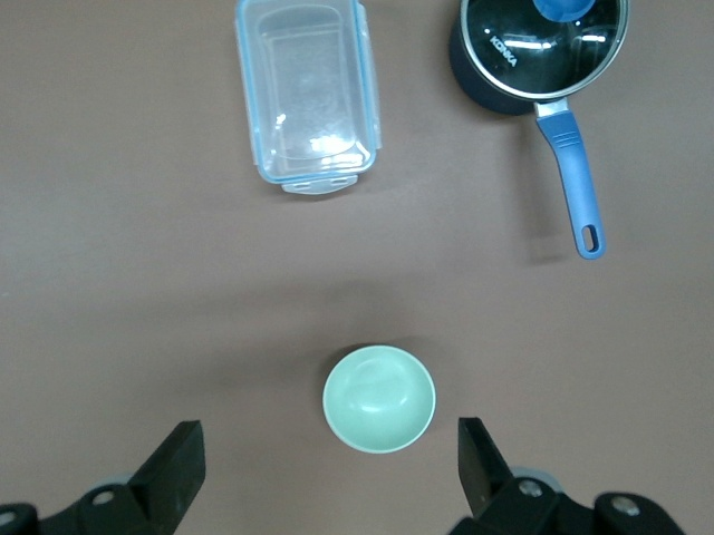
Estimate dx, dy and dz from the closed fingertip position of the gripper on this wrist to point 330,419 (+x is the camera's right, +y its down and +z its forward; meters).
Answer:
(-0.024, 0.122, 0.357)

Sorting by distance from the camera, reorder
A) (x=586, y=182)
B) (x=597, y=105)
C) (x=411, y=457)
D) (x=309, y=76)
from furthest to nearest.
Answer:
(x=411, y=457) → (x=597, y=105) → (x=309, y=76) → (x=586, y=182)

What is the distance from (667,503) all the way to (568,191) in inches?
17.96

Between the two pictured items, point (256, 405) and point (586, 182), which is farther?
point (256, 405)

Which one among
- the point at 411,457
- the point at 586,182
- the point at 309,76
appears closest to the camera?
the point at 586,182

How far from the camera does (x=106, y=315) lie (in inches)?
21.69

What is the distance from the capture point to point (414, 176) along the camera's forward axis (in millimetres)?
530

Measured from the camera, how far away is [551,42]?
432mm

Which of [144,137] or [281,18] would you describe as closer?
[281,18]

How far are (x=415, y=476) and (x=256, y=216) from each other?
399mm

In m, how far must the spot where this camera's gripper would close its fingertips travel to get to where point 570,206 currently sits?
0.377

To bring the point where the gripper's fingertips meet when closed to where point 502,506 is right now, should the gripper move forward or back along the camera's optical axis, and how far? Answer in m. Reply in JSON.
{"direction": "back", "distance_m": 0.066}

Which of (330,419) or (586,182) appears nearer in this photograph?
(586,182)

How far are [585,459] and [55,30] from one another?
0.855 meters

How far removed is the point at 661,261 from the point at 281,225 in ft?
1.564

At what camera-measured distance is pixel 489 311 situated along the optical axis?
54.7cm

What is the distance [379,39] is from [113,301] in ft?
1.525

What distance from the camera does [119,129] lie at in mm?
525

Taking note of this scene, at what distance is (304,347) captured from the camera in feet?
1.821

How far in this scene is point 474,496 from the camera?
12.7cm

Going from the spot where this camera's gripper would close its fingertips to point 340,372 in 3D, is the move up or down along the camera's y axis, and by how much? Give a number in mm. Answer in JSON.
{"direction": "down", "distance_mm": 69}

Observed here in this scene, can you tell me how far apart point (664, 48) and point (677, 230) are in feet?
0.714

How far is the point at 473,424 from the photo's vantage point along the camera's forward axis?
0.140 meters

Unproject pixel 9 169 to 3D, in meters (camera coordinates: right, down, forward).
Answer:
(-0.435, -0.123, 0.531)

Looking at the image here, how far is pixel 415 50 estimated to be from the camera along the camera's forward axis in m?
0.512

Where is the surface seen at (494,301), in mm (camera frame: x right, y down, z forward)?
(171, 41, 546)

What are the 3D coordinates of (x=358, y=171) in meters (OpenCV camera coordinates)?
(-0.001, -0.105, 0.461)
